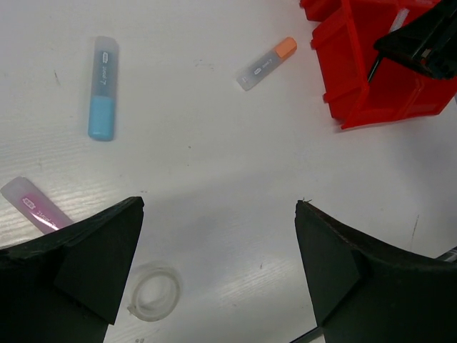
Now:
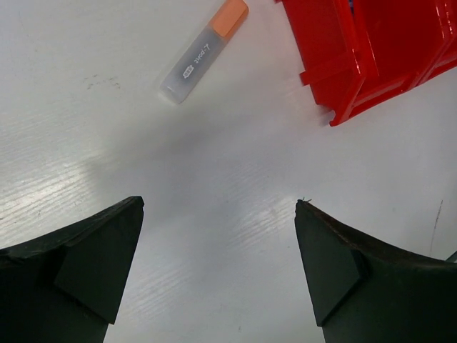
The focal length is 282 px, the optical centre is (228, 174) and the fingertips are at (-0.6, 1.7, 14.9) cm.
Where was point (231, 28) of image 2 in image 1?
[286, 54]
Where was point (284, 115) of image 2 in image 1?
[310, 118]
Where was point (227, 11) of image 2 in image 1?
[285, 44]
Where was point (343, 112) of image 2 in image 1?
[351, 119]
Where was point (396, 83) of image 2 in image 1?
[386, 110]
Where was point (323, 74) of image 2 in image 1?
[339, 92]
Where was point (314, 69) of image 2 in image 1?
[332, 90]
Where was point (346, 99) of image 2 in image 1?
[354, 109]
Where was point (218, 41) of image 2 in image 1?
[277, 59]
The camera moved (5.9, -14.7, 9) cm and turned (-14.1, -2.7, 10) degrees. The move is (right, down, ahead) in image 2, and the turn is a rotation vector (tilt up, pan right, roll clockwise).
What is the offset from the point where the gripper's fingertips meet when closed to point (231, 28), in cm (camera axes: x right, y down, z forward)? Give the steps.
Match in image 1: (286, 54)
Lens distortion: small
With the camera's turn undone = (286, 54) rotated by (14.1, 2.7, -10) degrees = (278, -53)
Shift in y = -53 − 28 = -81 px
Pixels from centre = -53 − 174 = -227 px
Depth = (focal length × move down − pixels from centre × move ahead) ÷ shift = (282 × (-14.7) − (-227) × 9) ÷ (-81) = (-4145.4 − (-2043)) ÷ (-81) = -2102.4 ÷ (-81) = 26.0 cm
Right of the camera = (x − centre x) × depth ÷ focal length = (231 − 228) × 26.0 ÷ 282 = 0.3 cm
Down from the camera = (y − centre y) × depth ÷ focal length = (28 − 174) × 26.0 ÷ 282 = -13.5 cm
From the fingertips = (right, down, depth) − fingertips = (0.3, -13.5, 26.0) − (-0.6, 1.7, 14.9) = (0.9, -15.2, 11.1) cm
If I closed now, would that point be between the fingertips? no
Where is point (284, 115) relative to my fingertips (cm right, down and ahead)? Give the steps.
Match in image 1: (310, 118)
Lens distortion: small
With the camera's turn undone = (310, 118) rotated by (14.1, 2.7, -10) degrees = (314, 23)
Shift in y = 23 − 115 = -92 px
Pixels from centre = 23 − 174 = -151 px
Depth = (focal length × move down − pixels from centre × move ahead) ÷ shift = (282 × (-14.7) − (-151) × 9) ÷ (-92) = (-4145.4 − (-1359)) ÷ (-92) = -2786.4 ÷ (-92) = 30.3 cm
Right of the camera = (x − centre x) × depth ÷ focal length = (284 − 228) × 30.3 ÷ 282 = 6.0 cm
Down from the camera = (y − centre y) × depth ÷ focal length = (115 − 174) × 30.3 ÷ 282 = -6.3 cm
From the fingertips = (right, down, depth) − fingertips = (6.0, -6.3, 30.3) − (-0.6, 1.7, 14.9) = (6.6, -8.0, 15.4) cm
If I closed now, would that point be between the fingertips? no
